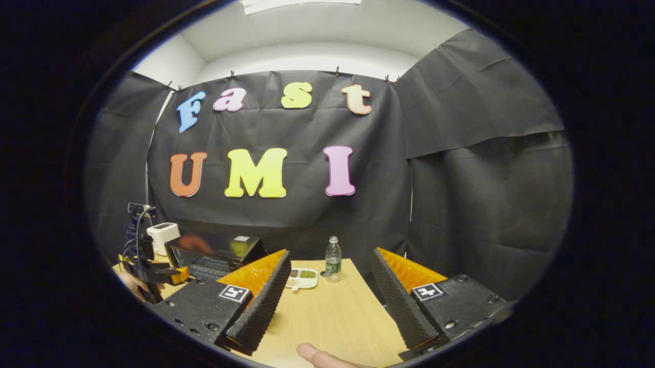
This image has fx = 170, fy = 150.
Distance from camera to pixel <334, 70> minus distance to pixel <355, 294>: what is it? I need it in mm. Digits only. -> 482
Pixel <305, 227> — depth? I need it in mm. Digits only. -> 854
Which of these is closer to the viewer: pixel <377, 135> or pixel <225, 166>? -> pixel <225, 166>
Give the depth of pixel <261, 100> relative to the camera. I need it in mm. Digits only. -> 846
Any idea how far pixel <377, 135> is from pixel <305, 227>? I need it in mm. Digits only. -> 742
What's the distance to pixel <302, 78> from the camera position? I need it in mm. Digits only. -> 895
